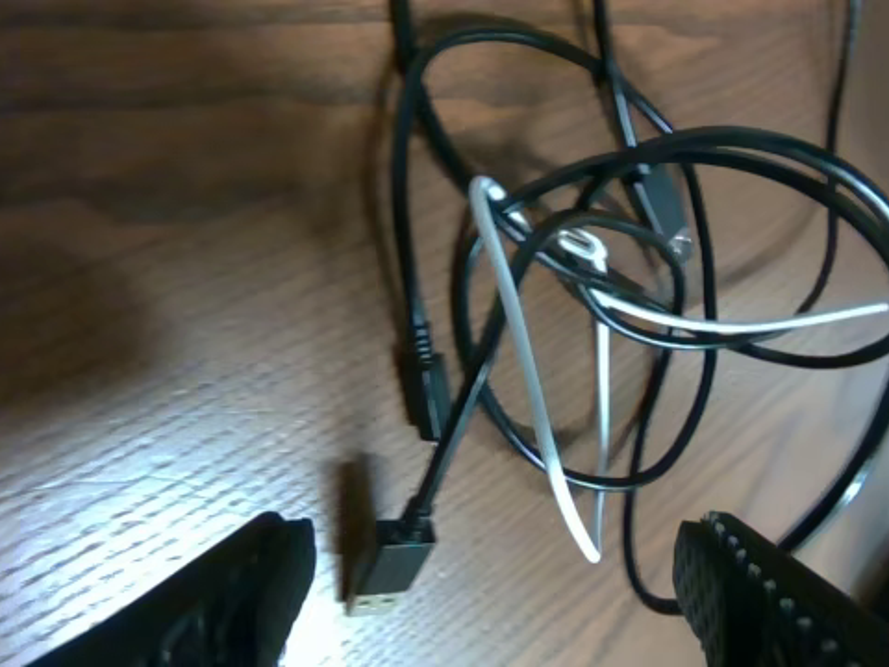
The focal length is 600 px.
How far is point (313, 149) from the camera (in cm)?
13.6
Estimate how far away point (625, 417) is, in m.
0.22
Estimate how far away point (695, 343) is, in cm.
21.2
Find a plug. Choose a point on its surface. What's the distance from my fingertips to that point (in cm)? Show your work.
Where the fingertips would meet: at (493, 547), depth: about 9.5 cm
Plug: at (389, 566), depth: about 14.8 cm
Forward = object depth - fingertip depth = 14.8 - 9.5 = 5.3 cm
Right of the fingertips: about -2.6 cm
Down from the fingertips: about 2.3 cm
Total distance = sqrt(forward^2 + right^2 + down^2) = sqrt(5.3^2 + (-2.6)^2 + 2.3^2) = 6.3 cm
